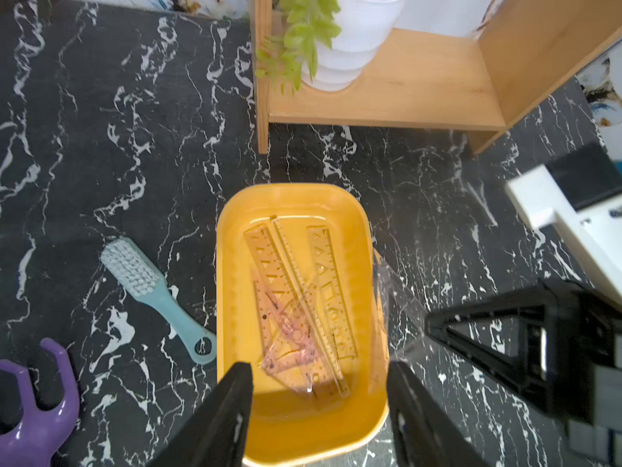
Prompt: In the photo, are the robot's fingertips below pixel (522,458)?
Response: No.

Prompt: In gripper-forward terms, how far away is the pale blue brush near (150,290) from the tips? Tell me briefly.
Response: Around 15.8 cm forward.

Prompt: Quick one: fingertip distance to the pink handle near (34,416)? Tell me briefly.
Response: Looks like 31.5 cm.

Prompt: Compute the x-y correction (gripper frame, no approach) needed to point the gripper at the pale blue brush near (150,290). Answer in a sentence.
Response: It's 18.3 cm left and 9.3 cm down in the gripper's frame.

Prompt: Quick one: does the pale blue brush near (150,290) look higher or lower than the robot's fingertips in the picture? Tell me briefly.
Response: In the picture, the pale blue brush near (150,290) appears higher than the robot's fingertips.

